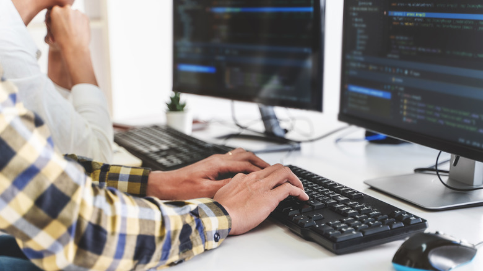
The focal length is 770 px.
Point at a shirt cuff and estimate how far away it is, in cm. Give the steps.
Pixel: (213, 221)
Endpoints: (207, 198), (219, 245)
Apparent size = √((219 − 207)² + (245 − 198)²) = 49 px
Physical size ≈ 8.6 cm
Distance from the camera = focal length × physical size / apparent size = 770 × 8.6 / 49 = 135.1 cm
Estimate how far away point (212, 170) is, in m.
1.623
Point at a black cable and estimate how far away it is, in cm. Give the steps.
Pixel: (432, 168)
Endpoints: (414, 171), (450, 160)
Apparent size = √((450 − 414)² + (171 − 160)²) = 38 px
Physical size ≈ 8.6 cm
Distance from the camera = focal length × physical size / apparent size = 770 × 8.6 / 38 = 174.3 cm
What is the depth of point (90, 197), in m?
1.240
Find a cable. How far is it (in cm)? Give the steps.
Pixel: (326, 134)
Endpoints: (300, 142), (350, 125)
Apparent size = √((350 − 300)² + (142 − 125)²) = 53 px
Physical size ≈ 14.9 cm
Distance from the camera = focal length × physical size / apparent size = 770 × 14.9 / 53 = 216.5 cm
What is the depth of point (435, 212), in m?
1.499
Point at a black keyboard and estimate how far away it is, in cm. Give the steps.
Pixel: (343, 216)
Endpoints: (279, 204), (423, 230)
Apparent size = √((423 − 279)² + (230 − 204)²) = 146 px
Physical size ≈ 26.3 cm
Distance from the camera = focal length × physical size / apparent size = 770 × 26.3 / 146 = 138.7 cm
